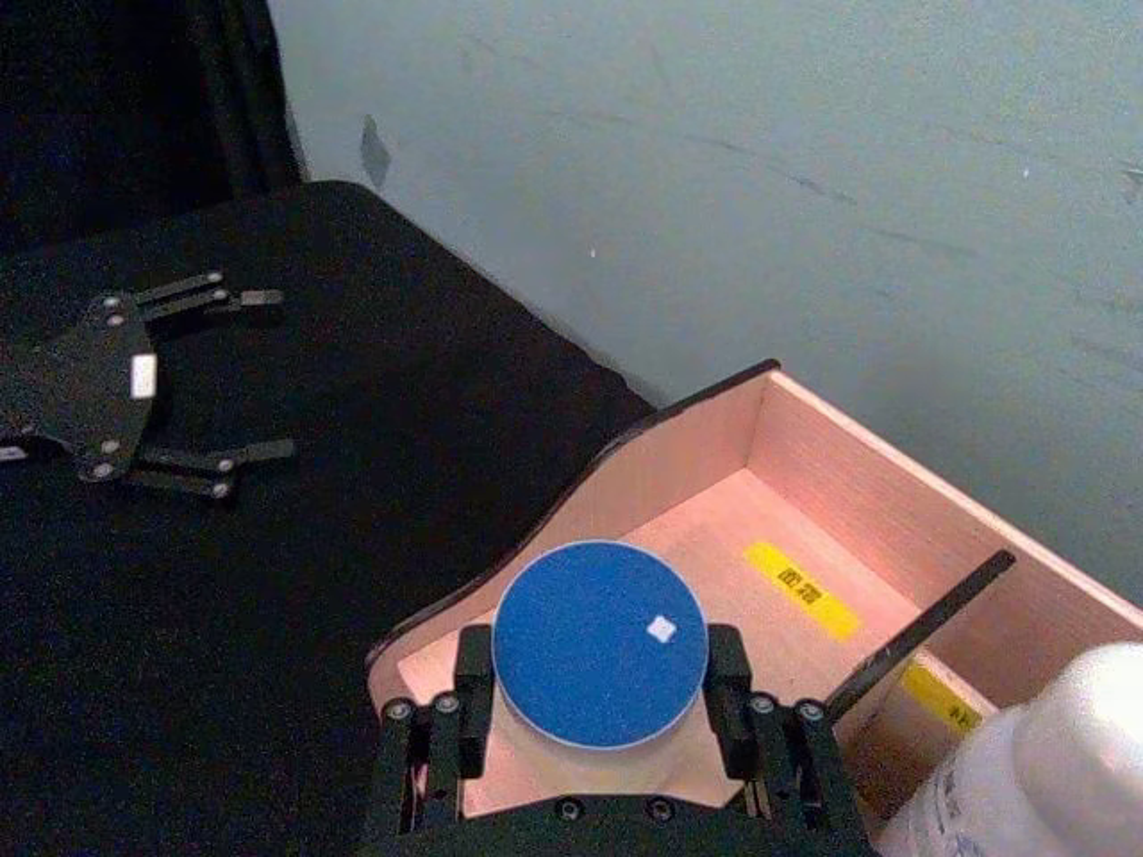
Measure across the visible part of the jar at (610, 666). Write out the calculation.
Physical size ≈ 4.5 cm
Edge pixels: (495, 666), (706, 666)
Size in pixels = 706 − 495 = 211 px
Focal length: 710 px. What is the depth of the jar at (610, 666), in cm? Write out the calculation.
Distance from the camera = focal length × physical size ÷ size in pixels = 710 × 4.5 ÷ 211 = 15.1 cm
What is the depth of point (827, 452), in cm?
27.1
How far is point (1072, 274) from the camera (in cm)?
25.1
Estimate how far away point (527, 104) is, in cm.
46.6
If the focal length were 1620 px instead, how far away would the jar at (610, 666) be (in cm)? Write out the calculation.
Distance from the camera = focal length × physical size ÷ size in pixels = 1620 × 4.5 ÷ 211 = 34.5 cm
